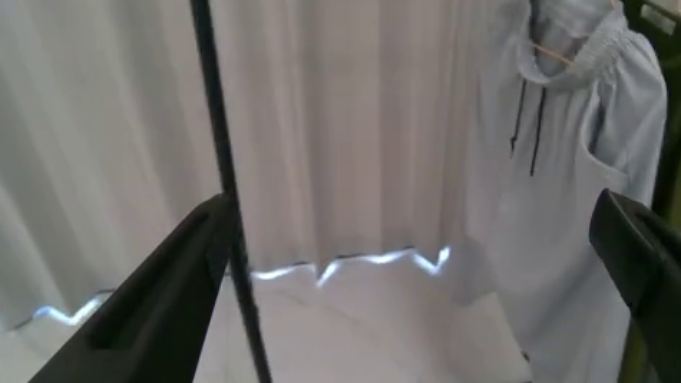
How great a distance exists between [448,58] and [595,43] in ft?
2.71

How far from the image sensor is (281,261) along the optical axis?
5.476 ft

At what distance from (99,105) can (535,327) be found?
46.04 inches

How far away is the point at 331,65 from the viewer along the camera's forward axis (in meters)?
1.34

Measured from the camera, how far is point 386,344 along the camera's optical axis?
1364mm

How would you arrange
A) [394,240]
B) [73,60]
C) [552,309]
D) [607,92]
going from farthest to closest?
[394,240]
[73,60]
[552,309]
[607,92]

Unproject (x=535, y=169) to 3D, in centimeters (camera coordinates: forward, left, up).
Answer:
(66.2, -28.6, 3.1)

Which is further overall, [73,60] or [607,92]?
[73,60]

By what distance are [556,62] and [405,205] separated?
1.03 metres

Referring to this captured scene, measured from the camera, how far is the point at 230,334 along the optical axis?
1428 millimetres

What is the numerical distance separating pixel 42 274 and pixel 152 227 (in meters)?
0.34

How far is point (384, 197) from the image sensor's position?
158.4 centimetres

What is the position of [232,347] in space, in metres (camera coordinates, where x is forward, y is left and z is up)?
(1.382, 0.316, -0.467)

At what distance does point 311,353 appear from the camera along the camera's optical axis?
135.3 cm

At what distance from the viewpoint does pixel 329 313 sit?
1.48 meters

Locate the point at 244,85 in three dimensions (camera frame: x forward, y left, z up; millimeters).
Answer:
(1333, 262, 292)

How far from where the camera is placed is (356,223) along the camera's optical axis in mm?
1637

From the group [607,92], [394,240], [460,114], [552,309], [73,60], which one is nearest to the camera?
[607,92]

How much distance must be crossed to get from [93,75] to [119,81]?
0.201 feet

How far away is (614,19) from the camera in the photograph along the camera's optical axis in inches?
20.72

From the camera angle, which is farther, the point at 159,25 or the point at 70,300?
the point at 70,300

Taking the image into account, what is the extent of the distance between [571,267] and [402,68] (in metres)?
0.88

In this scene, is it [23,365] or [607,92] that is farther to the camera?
[23,365]
